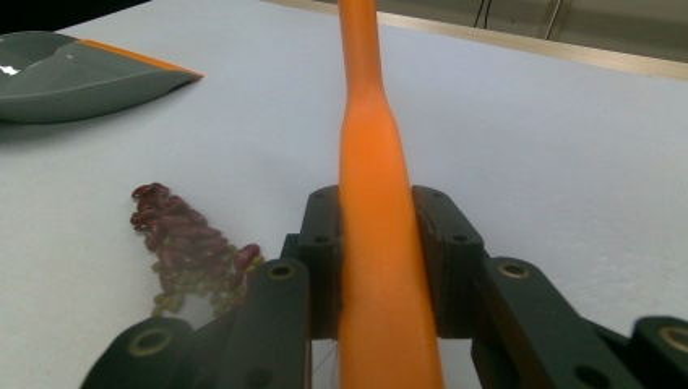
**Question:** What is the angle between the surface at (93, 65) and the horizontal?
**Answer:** approx. 8°

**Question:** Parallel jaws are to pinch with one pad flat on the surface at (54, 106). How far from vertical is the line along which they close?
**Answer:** approx. 62°

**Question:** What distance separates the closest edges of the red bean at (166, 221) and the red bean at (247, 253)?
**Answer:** approx. 1.5 in

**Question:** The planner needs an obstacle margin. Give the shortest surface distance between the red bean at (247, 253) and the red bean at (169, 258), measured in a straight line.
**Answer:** approx. 1.0 in

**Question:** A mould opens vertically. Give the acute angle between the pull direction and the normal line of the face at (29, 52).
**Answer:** approx. 48°

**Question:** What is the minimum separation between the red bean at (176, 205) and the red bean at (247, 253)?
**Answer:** approx. 1.9 in

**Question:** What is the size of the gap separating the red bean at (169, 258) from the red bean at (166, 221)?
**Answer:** approx. 0.6 in

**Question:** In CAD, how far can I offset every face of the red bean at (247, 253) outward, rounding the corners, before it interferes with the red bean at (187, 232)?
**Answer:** approx. 1.1 in

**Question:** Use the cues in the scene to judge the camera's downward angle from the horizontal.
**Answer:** approx. 44°

